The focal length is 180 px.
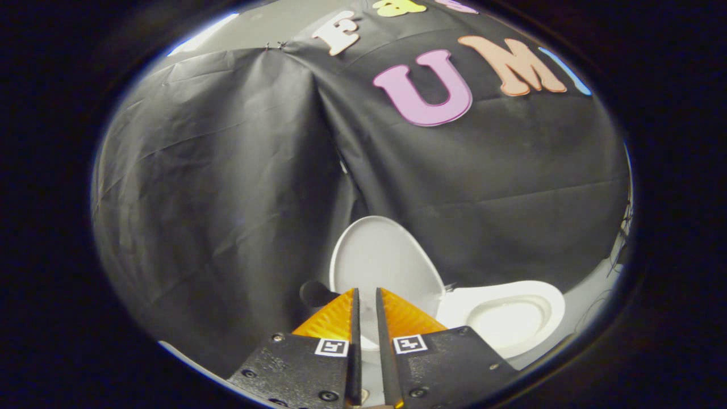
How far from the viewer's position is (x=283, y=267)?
1.544 feet

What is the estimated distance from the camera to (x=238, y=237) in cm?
41.0

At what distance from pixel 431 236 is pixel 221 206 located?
729 mm

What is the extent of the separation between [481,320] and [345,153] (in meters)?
0.806

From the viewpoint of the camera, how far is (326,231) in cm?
59.4

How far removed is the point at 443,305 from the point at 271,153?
81.5 centimetres

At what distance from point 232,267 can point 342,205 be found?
1.456ft

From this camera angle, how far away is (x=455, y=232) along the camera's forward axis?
0.613 m

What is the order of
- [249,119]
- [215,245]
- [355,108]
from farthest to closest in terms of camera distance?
[355,108]
[249,119]
[215,245]

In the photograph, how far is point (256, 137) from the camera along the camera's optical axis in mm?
462

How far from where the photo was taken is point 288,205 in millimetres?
518

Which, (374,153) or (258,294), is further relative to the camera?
(374,153)

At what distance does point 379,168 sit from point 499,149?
16.99 inches

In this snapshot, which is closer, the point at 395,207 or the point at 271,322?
the point at 271,322

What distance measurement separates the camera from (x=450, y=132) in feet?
1.662

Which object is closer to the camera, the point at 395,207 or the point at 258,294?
the point at 258,294

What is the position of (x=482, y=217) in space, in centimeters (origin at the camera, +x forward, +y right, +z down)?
(54.0, 38.9, 3.3)

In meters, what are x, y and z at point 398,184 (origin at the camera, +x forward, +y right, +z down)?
(0.663, 0.109, -0.103)

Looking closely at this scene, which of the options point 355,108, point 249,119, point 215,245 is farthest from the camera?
point 355,108

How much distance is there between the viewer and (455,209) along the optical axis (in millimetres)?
590

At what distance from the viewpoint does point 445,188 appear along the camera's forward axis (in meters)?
0.588

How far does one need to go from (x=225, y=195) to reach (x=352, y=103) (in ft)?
1.964

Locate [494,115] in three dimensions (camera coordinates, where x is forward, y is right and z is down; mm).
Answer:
(389, 393, -333)
